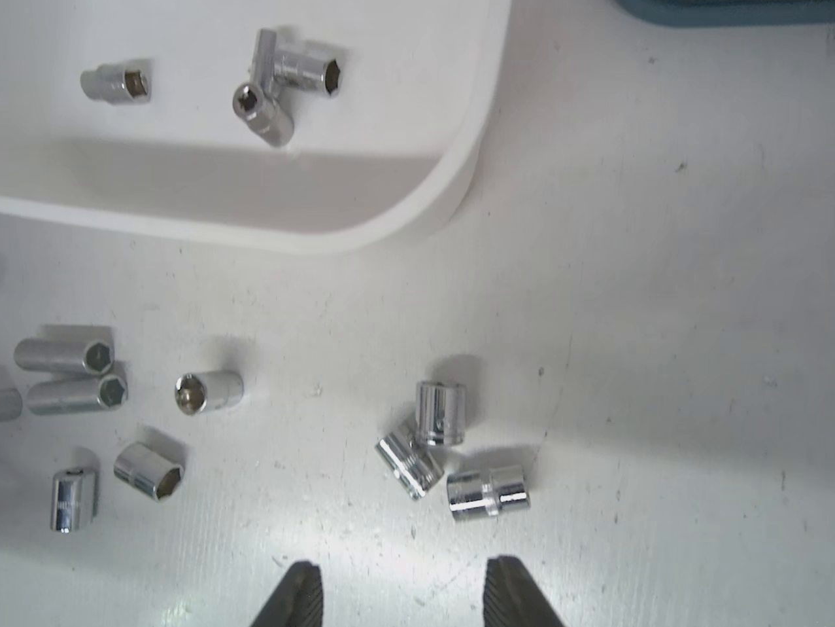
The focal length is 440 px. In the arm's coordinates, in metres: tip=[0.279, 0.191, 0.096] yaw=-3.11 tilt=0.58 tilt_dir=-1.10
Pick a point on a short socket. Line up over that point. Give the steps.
Short socket: at (441, 397)
Spot straight below the gripper: (429, 475)
Gap right in the picture: about 0.005 m
Gap up in the picture: about 0.027 m
Picture right, in the arm's axes = (cos(yaw), sin(yaw)) = (cos(-3.11), sin(-3.11)) = (-1.000, -0.032)
Picture up, in the arm's axes = (-sin(yaw), cos(yaw)) = (0.032, -1.000)
Move = gap right * picture right + gap up * picture up = 0.005 * (-1.000, -0.032) + 0.027 * (0.032, -1.000) = (-0.004, -0.027) m
Target = tip + move = (0.279, 0.191) + (-0.004, -0.027) = (0.275, 0.164) m
Length of the move = sqrt((-0.004)^2 + (-0.027)^2) = 0.027 m
Lined up to begin with (within 0.02 m)? 0.027 >= 0.02, so no
